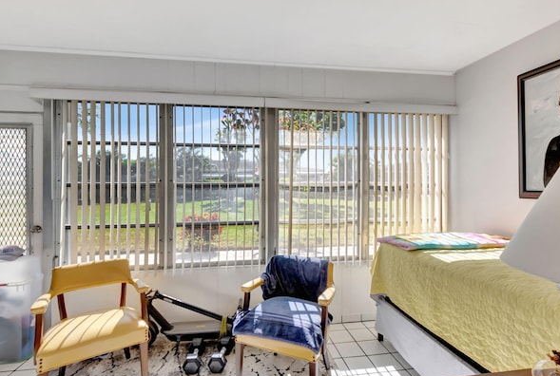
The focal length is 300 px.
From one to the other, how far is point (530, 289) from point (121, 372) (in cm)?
254

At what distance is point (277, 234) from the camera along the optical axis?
2.82 metres

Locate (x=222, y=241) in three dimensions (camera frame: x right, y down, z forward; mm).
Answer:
(-536, 494, 2710)

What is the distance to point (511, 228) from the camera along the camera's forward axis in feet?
8.24

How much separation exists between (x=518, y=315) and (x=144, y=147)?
275 cm

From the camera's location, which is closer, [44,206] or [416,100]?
[44,206]

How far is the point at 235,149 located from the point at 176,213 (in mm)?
778

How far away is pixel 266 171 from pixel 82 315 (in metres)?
1.76

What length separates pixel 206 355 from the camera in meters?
2.34

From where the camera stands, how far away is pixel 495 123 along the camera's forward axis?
2642 millimetres

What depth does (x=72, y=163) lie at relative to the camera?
2.45m

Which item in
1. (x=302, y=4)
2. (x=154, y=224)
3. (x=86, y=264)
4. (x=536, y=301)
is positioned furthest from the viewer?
(x=154, y=224)

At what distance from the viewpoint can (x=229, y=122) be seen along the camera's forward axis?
8.87 ft

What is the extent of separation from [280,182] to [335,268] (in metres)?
1.00

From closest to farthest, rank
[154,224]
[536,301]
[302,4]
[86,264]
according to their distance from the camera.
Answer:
[536,301] → [302,4] → [86,264] → [154,224]

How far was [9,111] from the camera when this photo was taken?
2.46m

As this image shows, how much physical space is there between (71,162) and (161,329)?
1.58m

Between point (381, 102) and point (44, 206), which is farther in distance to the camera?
point (381, 102)

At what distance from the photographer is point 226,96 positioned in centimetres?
266

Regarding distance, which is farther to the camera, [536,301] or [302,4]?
[302,4]

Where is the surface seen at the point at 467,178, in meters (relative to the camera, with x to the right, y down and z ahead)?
(1.83, -0.09, 2.94)

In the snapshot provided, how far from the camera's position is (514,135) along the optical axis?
8.09ft

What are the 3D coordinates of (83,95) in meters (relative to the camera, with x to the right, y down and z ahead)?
(-1.65, -0.78, 2.44)
